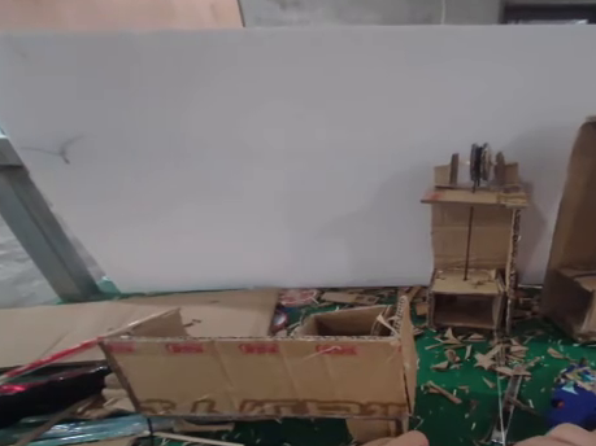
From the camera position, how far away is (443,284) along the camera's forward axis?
1.461 ft

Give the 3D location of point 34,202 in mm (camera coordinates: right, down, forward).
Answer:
(-313, -22, 628)

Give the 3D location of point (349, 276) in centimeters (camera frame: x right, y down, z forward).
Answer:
(7.5, 10.1, 61.4)

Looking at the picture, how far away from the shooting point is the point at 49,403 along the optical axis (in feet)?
1.303

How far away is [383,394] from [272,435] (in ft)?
0.439

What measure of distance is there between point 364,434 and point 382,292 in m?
0.333

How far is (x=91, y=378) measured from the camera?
407mm

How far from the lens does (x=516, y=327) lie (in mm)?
443

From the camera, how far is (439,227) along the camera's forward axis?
1.563ft

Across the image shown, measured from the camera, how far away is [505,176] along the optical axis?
16.42 inches

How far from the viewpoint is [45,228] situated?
2.104 ft

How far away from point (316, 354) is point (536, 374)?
0.253m

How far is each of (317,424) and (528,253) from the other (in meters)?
0.421

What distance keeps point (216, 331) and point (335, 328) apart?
0.710ft

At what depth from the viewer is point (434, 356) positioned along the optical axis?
0.405 meters

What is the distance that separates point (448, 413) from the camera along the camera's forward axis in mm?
310

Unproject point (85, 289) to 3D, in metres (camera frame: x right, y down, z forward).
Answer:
(-0.306, 0.137, 0.688)
